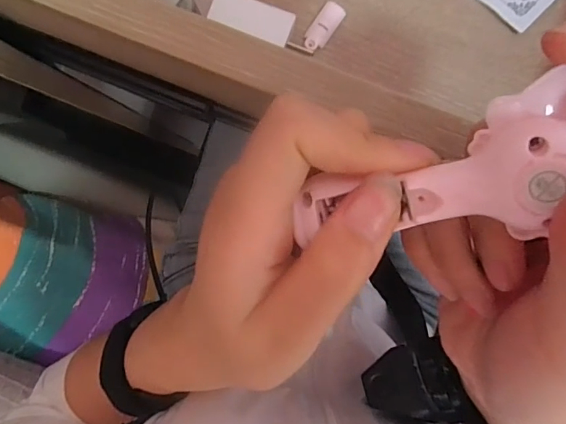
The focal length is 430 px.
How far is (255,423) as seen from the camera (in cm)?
19.8

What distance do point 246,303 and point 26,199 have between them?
0.545m

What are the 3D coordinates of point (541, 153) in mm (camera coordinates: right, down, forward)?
(58, -14, 101)

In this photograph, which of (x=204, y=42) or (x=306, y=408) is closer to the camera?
(x=204, y=42)

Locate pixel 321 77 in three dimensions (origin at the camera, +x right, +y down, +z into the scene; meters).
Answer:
(0.014, -0.052, 0.161)

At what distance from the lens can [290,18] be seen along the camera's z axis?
0.220 meters

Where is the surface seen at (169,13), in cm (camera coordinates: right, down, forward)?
(-4.4, -7.7, 15.6)

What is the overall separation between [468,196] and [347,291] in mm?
39

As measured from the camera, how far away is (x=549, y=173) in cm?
10.0

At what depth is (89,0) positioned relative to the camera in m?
0.153

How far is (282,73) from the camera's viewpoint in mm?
160

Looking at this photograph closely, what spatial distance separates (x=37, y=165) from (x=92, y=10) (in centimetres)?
57.2

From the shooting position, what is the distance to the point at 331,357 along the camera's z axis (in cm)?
27.5

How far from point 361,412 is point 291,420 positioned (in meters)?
0.042

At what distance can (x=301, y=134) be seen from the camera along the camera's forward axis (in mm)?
107

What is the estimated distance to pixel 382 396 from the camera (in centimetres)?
23.3

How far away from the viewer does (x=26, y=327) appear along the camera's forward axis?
1.490 ft

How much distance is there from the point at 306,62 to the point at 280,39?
0.068 m

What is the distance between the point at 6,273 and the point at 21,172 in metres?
0.222
